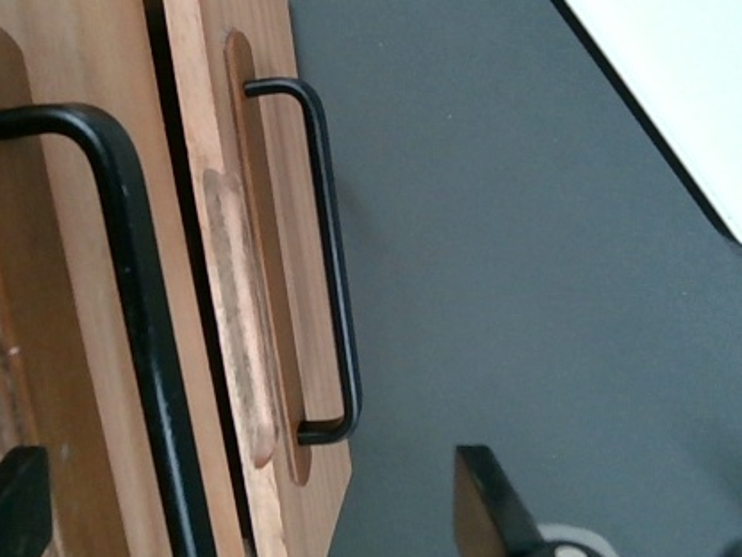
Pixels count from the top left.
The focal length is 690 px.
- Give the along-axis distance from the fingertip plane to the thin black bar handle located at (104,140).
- about 0.007 metres
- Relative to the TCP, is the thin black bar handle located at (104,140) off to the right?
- no
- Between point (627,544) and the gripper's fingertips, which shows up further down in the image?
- point (627,544)
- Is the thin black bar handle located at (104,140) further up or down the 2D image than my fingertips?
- up
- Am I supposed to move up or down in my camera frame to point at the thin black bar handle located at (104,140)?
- up
